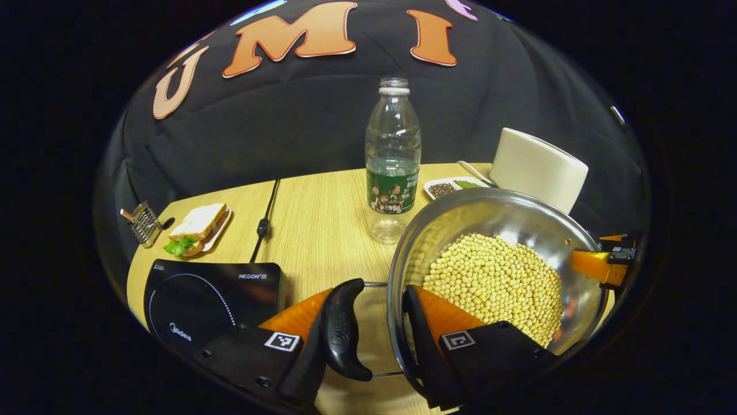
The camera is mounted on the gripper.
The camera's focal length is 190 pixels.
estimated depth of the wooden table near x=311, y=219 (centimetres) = 26
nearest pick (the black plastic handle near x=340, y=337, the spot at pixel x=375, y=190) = black plastic handle near x=340, y=337
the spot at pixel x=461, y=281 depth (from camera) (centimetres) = 16
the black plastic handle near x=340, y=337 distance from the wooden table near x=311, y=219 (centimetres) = 21
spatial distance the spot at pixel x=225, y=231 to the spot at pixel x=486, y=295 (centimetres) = 38
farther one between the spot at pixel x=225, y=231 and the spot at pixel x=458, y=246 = spot at pixel x=225, y=231
